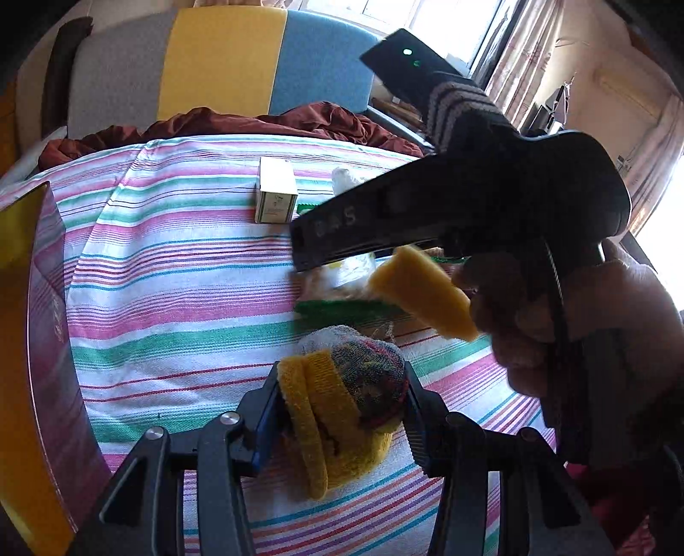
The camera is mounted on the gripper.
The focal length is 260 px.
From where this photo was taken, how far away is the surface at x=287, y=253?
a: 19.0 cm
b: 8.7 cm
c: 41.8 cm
a
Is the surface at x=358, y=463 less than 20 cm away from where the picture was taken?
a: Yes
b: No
a
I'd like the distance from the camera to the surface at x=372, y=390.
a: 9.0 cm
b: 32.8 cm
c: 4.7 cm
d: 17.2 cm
a
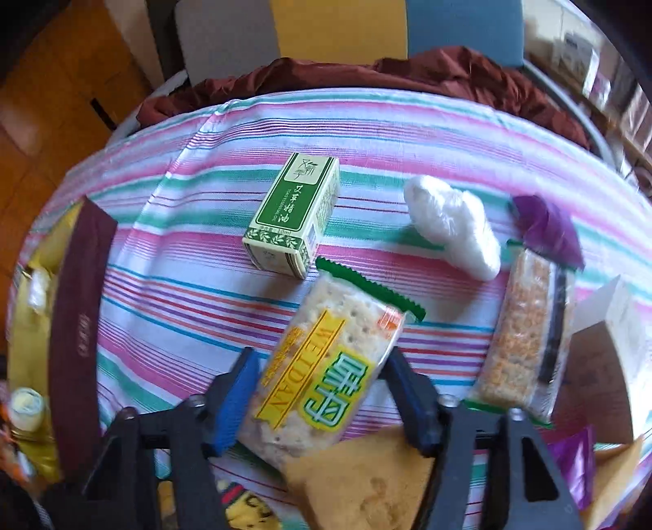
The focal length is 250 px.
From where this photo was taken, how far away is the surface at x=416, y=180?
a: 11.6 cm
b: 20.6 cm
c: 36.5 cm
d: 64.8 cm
a
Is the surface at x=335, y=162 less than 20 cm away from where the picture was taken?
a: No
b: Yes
b
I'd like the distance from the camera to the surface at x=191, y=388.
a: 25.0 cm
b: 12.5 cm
b
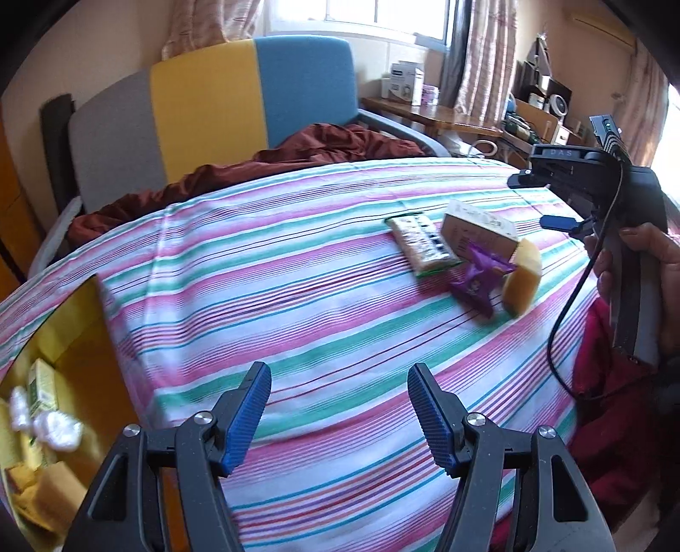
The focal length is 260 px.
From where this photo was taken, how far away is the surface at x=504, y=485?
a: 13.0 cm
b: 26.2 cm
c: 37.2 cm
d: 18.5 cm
a
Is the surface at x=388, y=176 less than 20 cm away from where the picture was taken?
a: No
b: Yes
a
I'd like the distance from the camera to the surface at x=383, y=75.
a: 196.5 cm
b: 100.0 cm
b
